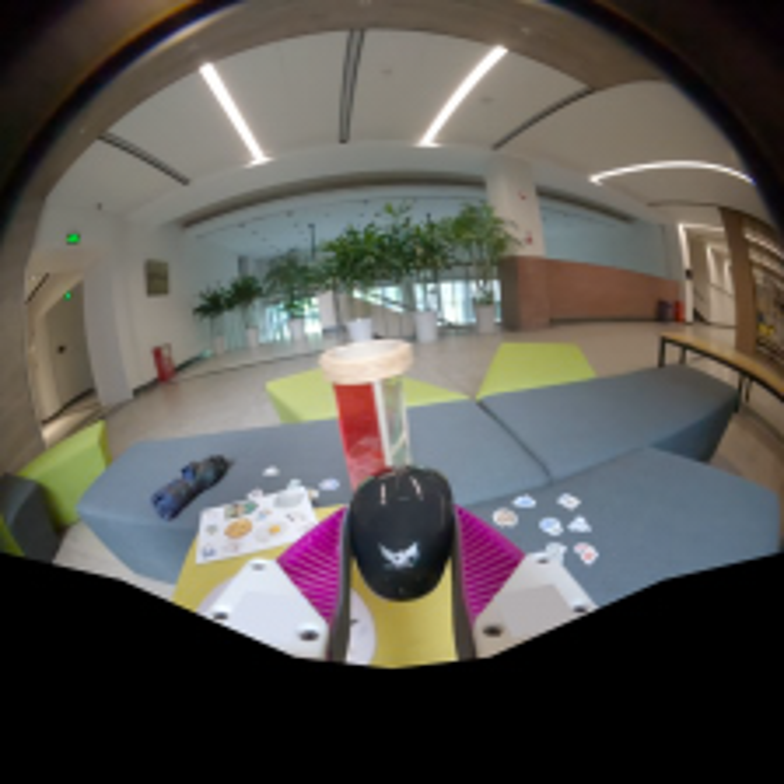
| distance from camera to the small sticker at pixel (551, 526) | 40.2cm |
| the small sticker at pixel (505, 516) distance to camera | 45.1cm |
